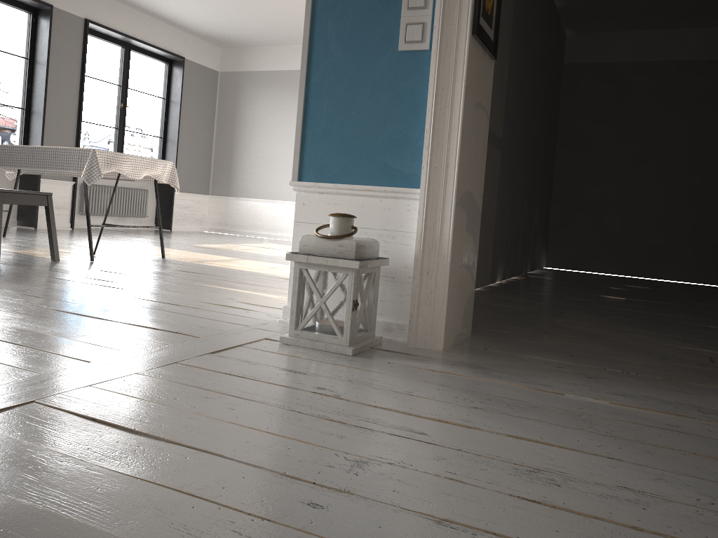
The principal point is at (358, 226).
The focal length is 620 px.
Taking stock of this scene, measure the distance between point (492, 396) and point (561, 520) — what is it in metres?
0.71

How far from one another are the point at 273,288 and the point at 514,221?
113 inches

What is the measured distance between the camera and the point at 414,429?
55.8 inches

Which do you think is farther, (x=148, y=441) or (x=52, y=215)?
(x=52, y=215)

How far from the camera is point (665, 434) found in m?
1.53

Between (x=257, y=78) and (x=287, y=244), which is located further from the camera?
(x=257, y=78)

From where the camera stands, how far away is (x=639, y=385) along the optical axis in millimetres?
2011

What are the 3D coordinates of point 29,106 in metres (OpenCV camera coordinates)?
(-3.88, -1.41, 7.32)

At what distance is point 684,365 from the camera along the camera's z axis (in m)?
2.40

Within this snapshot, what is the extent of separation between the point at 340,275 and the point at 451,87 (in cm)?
81

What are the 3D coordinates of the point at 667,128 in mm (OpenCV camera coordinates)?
(3686, -1174, 7419)

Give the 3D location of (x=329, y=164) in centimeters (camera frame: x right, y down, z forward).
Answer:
(-12, -25, 253)

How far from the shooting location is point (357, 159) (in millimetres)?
2479

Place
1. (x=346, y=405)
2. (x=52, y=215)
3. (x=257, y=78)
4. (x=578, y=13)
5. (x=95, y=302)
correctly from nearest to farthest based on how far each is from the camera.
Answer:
(x=346, y=405) → (x=95, y=302) → (x=52, y=215) → (x=578, y=13) → (x=257, y=78)

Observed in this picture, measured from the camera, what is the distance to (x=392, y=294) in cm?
241

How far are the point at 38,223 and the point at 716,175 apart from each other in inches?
313

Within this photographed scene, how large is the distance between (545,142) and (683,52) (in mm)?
2054

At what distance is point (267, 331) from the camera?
2.38 m

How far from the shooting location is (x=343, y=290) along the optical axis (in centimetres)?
216

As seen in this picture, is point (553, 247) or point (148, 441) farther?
point (553, 247)

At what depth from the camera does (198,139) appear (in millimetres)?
9800

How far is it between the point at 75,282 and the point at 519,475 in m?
2.75

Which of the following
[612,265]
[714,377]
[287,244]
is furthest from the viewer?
[287,244]
